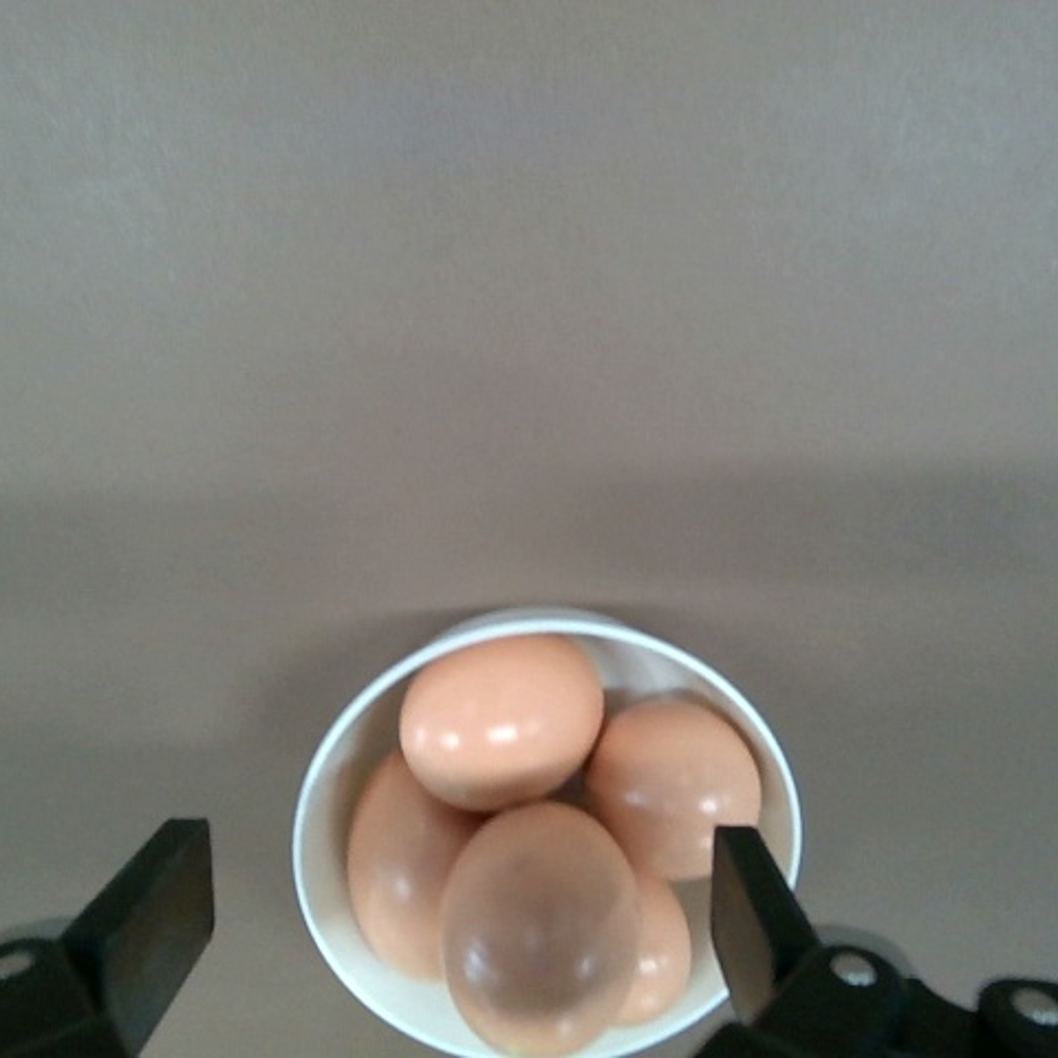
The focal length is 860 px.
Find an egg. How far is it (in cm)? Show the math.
Pixel: (503, 715)
Opposite edges: (403, 752), (601, 692)
Apparent span = √((601 − 403)² + (752 − 692)²) = 207 px
Real span ≈ 4.8 cm
Depth = focal length × real span ÷ apparent span = 860 × 4.8 ÷ 207 = 19.9 cm
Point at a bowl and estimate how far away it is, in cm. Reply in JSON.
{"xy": [640, 666], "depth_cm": 21.7}
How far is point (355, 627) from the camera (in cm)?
23.0
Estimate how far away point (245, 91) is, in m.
0.199
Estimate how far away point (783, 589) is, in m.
0.231
